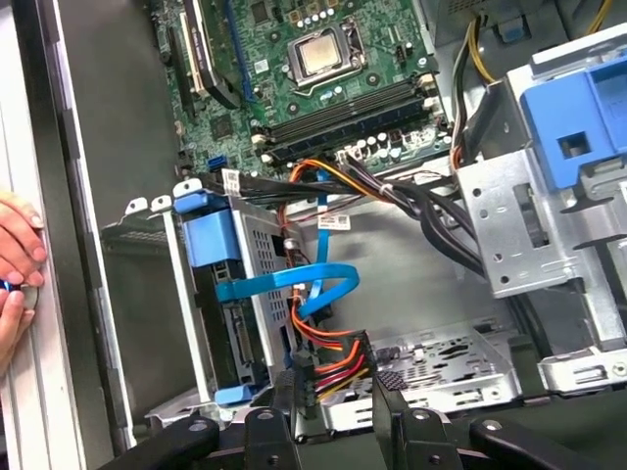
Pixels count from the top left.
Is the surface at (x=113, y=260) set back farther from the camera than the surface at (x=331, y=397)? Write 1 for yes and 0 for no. 1
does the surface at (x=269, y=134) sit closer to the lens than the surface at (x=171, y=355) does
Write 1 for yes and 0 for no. 0
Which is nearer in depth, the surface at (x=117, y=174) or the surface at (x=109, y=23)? the surface at (x=117, y=174)
